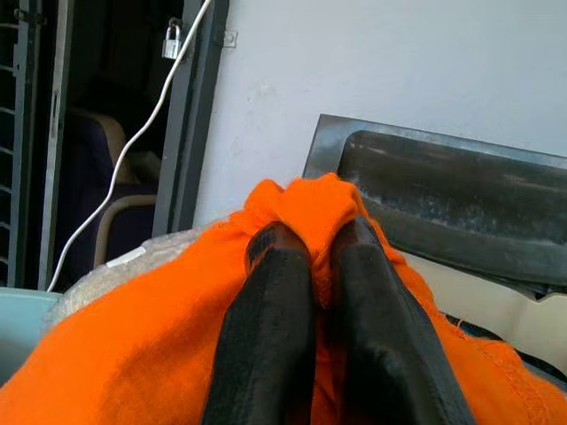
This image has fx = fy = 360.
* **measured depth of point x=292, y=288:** 6.3 centimetres
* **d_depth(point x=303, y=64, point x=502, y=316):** 26.4 centimetres
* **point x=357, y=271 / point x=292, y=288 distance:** 1.3 centimetres
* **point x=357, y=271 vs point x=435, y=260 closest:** Point x=357, y=271
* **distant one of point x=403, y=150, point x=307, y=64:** Point x=307, y=64
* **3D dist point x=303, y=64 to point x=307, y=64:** 1.0 centimetres
